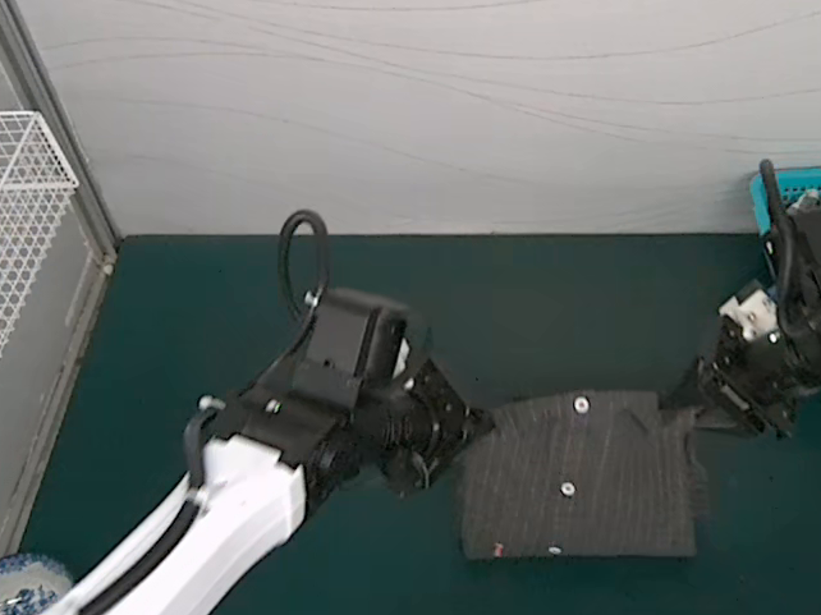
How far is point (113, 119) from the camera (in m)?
1.135
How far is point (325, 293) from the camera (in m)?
0.653
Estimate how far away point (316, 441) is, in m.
0.581
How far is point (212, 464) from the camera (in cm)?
55.6
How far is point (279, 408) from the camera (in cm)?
60.4
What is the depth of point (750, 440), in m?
0.801
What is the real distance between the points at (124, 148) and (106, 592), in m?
0.830
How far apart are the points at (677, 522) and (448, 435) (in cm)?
27.6
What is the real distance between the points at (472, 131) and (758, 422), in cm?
54.1
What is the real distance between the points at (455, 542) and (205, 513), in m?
0.420
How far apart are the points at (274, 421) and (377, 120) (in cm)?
61.6
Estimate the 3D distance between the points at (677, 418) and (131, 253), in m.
0.806
